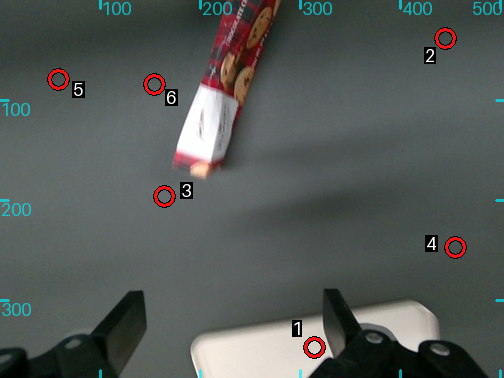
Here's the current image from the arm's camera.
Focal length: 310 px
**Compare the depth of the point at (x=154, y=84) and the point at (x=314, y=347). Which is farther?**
the point at (x=314, y=347)

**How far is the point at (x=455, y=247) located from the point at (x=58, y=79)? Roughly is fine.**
about 21 inches

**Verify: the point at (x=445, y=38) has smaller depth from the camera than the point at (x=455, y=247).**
yes

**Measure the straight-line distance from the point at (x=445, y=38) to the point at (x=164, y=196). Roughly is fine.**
about 15 inches

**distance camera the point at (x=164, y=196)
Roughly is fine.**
about 16 inches

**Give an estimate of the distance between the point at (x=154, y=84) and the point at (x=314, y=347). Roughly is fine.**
about 17 inches

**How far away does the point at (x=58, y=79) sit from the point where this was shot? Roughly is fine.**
about 14 inches

